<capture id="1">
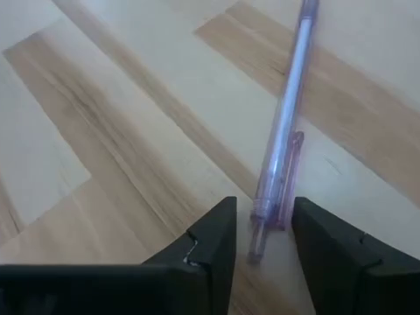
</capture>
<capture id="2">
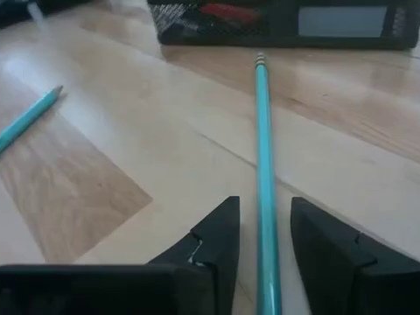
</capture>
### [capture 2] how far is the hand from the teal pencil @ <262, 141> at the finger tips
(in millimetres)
28

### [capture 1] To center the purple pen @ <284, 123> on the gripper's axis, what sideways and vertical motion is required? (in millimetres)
8 right, then 28 up

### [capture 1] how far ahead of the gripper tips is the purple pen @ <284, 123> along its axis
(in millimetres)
20

